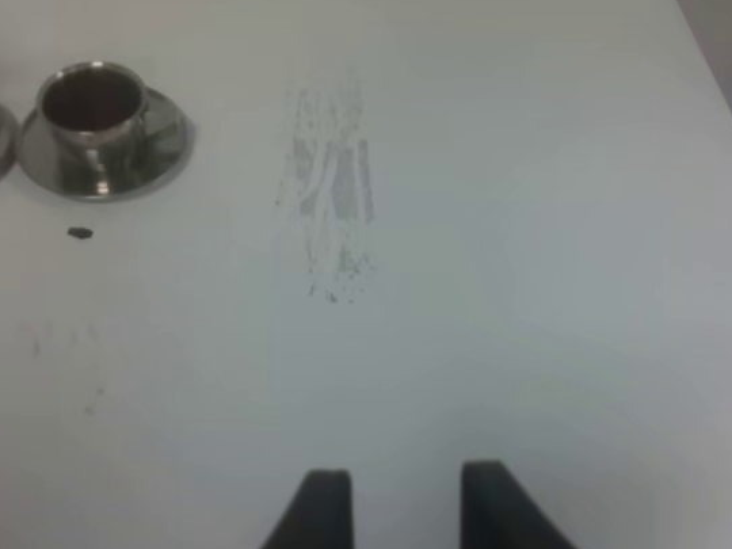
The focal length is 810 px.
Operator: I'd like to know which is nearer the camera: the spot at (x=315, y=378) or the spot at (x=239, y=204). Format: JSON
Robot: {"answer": "spot at (x=315, y=378)"}
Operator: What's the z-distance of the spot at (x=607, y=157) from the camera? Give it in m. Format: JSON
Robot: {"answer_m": 0.507}
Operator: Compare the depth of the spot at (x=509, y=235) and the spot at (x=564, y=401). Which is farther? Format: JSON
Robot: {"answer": "spot at (x=509, y=235)"}
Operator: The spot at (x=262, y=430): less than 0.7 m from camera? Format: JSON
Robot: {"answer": true}
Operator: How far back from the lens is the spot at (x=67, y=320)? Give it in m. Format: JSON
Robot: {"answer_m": 0.409}
